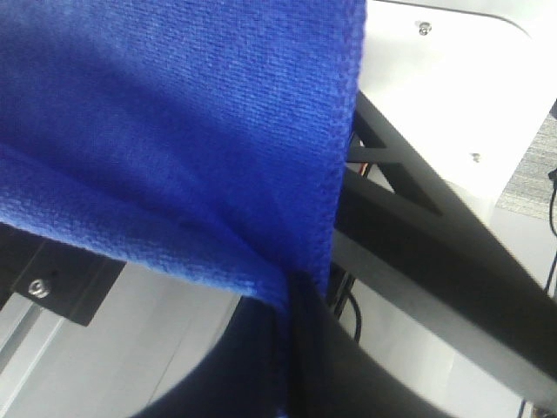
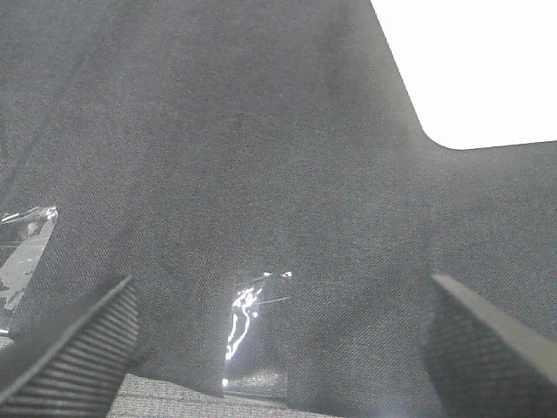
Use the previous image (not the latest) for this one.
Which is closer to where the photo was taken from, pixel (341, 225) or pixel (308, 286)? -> Pixel (308, 286)
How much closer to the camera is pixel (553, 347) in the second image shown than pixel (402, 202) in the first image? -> 0.143 m
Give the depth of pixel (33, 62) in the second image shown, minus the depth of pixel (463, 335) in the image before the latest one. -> 0.281 m
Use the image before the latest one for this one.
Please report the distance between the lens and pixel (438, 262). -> 0.201 m
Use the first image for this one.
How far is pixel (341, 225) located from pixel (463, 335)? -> 0.076 m
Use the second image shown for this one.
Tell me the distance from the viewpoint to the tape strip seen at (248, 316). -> 0.333 m
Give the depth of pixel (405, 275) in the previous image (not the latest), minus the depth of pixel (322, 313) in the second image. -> -0.131 m
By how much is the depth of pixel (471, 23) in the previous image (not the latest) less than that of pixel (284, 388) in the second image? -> 0.055 m
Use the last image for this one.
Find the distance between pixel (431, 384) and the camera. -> 0.308 m
